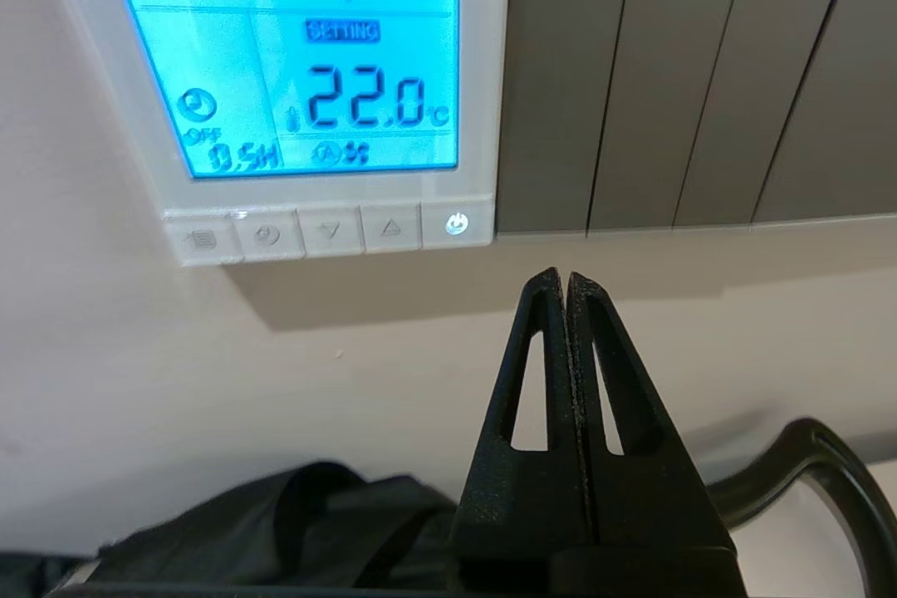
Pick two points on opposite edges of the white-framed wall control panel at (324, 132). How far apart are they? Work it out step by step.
Real span ≈ 8.6 cm
Edge pixels: (124, 132), (499, 132)
Apparent span = 499 - 124 = 375 px
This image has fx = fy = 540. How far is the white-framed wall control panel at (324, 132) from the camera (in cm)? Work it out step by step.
Depth = focal length * real span / apparent span = 540 * 8.6 / 375 = 12.4 cm
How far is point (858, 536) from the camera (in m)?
0.268
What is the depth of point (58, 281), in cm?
15.7
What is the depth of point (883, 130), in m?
0.170
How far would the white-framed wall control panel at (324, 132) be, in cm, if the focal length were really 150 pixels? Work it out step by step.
Depth = focal length * real span / apparent span = 150 * 8.6 / 375 = 3.4 cm
